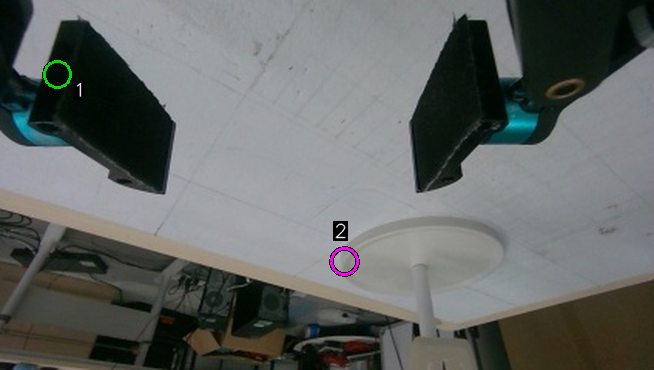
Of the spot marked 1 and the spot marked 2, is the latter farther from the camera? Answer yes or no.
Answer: yes
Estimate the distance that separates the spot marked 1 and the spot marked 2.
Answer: about 393 mm
